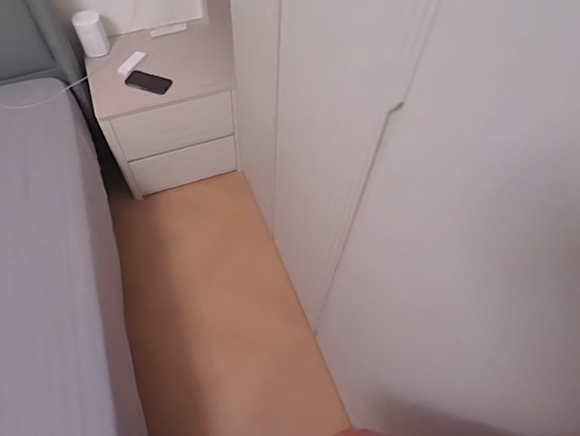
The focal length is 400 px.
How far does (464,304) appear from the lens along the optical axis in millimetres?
615

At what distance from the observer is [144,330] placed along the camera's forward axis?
1.58m

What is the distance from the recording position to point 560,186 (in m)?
0.40

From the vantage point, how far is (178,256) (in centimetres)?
176.7

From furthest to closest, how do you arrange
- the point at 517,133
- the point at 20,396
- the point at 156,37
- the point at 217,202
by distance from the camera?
the point at 217,202, the point at 156,37, the point at 20,396, the point at 517,133

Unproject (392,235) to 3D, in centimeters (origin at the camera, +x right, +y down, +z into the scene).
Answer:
(17.8, 3.0, 71.4)

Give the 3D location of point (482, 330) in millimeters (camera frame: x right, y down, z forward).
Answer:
(277, 162, 604)

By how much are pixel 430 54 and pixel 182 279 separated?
147.3cm

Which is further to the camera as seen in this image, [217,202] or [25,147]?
[217,202]

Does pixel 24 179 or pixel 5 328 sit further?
pixel 24 179

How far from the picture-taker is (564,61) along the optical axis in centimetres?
33.0

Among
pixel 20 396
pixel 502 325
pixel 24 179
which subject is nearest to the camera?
pixel 502 325

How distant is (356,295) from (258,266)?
839 millimetres

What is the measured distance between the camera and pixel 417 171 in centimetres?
58.4

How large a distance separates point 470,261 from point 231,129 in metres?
1.34

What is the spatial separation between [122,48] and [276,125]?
90.4cm

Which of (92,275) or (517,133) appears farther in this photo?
(92,275)

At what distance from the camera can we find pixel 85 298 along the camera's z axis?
1.00 m

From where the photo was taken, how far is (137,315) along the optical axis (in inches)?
62.87

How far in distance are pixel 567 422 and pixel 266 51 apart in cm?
93.3

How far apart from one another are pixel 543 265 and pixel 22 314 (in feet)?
3.60

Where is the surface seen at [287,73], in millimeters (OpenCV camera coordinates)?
(-8, -353, 970)

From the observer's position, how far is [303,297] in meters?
1.55
